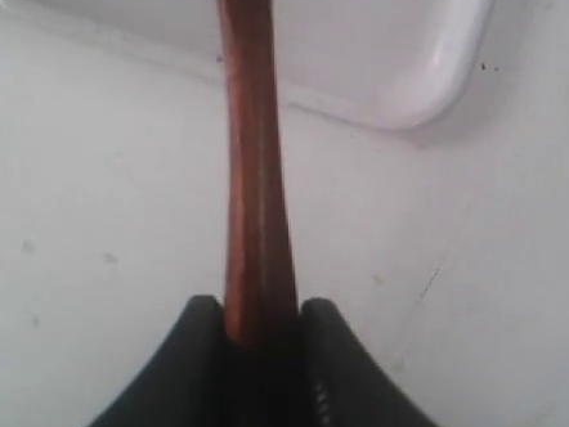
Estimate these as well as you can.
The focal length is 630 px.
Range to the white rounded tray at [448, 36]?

About 26.4 centimetres.

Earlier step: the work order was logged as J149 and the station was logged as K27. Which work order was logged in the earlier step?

Work order J149

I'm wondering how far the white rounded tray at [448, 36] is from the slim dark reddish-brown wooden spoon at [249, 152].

About 18.4 centimetres.

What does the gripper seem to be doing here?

It seems to be moving a slim reddish-brown object that it has picked up.

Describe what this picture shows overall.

A black gripper at the bottom holds a long, slim reddish-brown object over a pale surface with a few small marks. Part of a white tray with a rounded corner is visible at the top.

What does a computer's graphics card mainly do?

It produces the images that are shown on the screen.

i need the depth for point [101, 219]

About 25.4 centimetres.

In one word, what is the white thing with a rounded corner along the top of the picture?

Tray

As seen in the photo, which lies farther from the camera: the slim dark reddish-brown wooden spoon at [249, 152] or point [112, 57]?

Point [112, 57].

